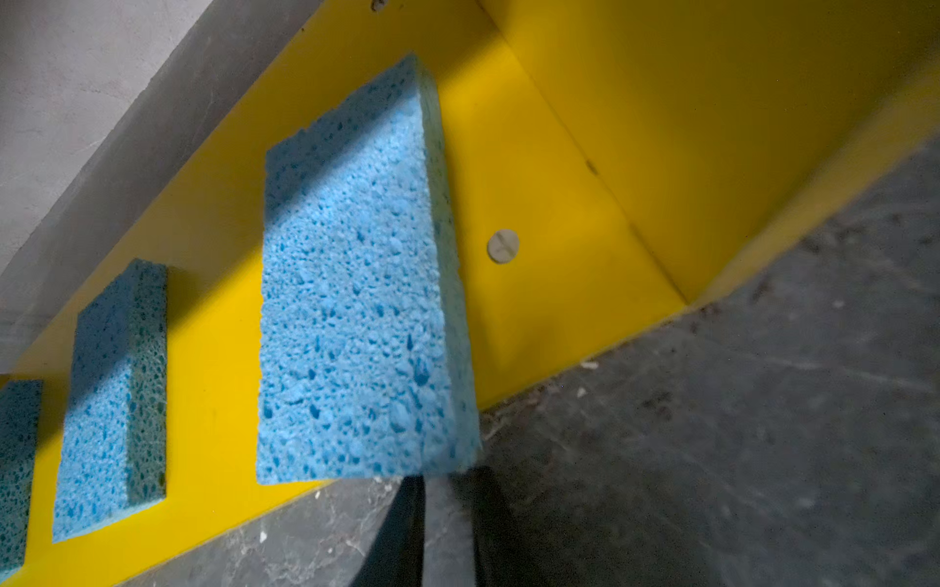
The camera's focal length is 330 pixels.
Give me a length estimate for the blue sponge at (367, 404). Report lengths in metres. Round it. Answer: 0.12 m
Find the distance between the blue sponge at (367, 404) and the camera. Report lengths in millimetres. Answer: 90 mm
